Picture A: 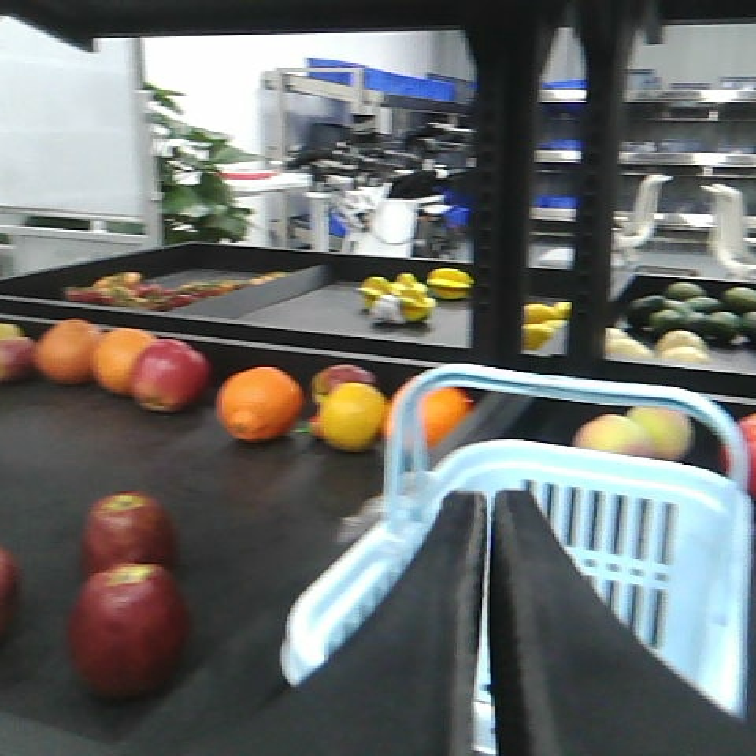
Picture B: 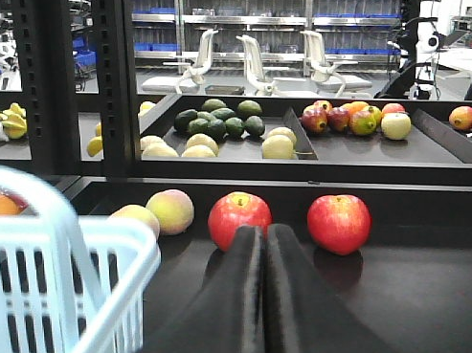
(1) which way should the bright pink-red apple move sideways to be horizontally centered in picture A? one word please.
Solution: Right
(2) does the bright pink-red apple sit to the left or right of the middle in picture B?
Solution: Right
